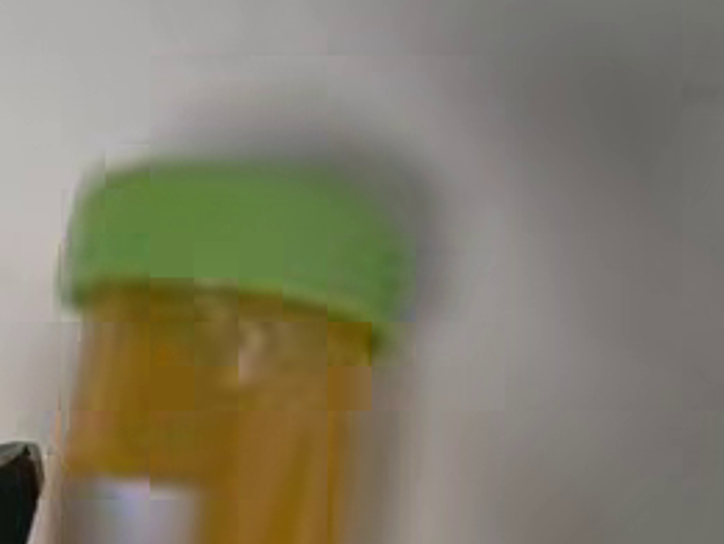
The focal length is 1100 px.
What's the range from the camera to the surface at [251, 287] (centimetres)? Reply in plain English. The camera is separated from the surface at [251, 287] by 11.0 cm.
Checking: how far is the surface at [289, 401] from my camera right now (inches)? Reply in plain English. The distance from the camera to the surface at [289, 401] is 4.6 in.
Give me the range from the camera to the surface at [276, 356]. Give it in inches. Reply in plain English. The surface at [276, 356] is at a depth of 4.6 in.
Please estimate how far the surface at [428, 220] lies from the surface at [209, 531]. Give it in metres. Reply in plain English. distance from the surface at [428, 220] to the surface at [209, 531] is roughly 0.048 m
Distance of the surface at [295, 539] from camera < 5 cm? nope
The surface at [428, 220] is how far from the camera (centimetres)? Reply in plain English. The estimated depth of the surface at [428, 220] from the camera is 13.7 cm.
